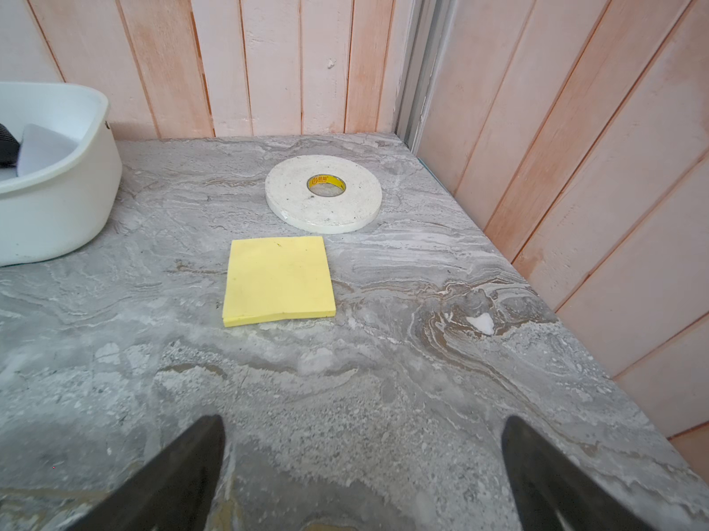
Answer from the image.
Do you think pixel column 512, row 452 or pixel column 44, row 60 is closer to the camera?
Pixel column 512, row 452
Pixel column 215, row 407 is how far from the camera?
17.5 cm
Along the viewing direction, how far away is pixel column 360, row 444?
17.1 cm
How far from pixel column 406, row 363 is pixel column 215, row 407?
12.2 cm
